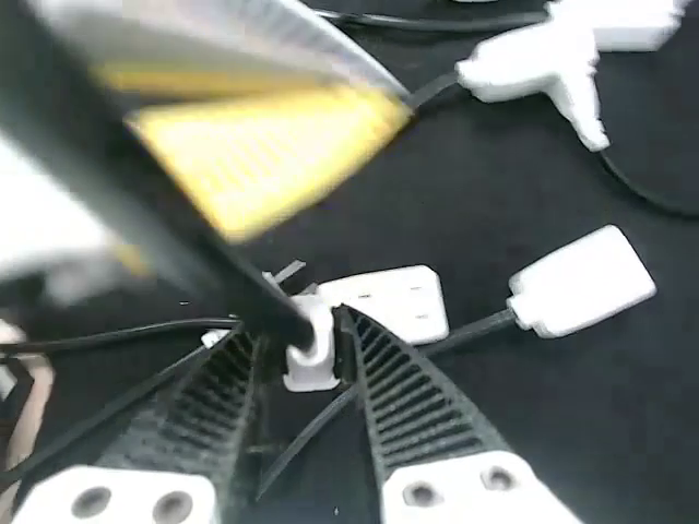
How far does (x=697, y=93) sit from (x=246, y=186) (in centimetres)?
26.9

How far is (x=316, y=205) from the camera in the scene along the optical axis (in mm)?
230

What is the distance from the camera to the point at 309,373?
120 millimetres

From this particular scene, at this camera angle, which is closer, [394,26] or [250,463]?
[250,463]

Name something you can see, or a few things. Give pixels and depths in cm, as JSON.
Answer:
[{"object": "flat white outlet block", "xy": [581, 280], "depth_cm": 20.3}, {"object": "small white plug", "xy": [310, 367], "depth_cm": 11.8}]

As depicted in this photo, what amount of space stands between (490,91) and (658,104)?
91 mm

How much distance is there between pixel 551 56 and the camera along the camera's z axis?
226mm

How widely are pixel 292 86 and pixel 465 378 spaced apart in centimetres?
14.7

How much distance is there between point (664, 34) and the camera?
260 mm

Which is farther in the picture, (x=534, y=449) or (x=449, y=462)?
(x=534, y=449)

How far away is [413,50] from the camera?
0.257m

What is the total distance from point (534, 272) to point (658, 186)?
0.290ft

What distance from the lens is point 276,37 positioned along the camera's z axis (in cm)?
10.2

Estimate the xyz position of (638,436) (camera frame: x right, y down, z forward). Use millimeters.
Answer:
(122, 75, 206)

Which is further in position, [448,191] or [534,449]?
[448,191]

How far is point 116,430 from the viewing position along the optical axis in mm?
201

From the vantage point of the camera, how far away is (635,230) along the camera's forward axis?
0.761 feet

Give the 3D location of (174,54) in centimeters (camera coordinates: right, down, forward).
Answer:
(-3.3, -3.9, 9.7)
